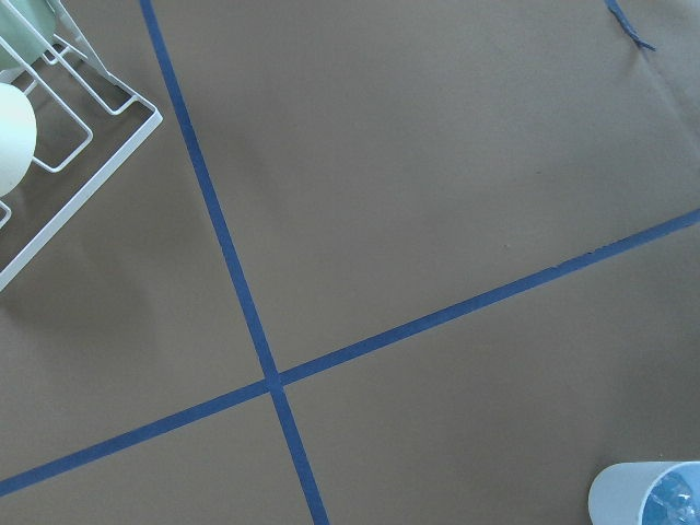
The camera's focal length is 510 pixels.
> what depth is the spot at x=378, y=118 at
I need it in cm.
about 43.1 cm
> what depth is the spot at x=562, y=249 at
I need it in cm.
about 40.3 cm
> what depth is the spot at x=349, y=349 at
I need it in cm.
about 38.0 cm
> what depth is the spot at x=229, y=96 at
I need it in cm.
about 43.3 cm
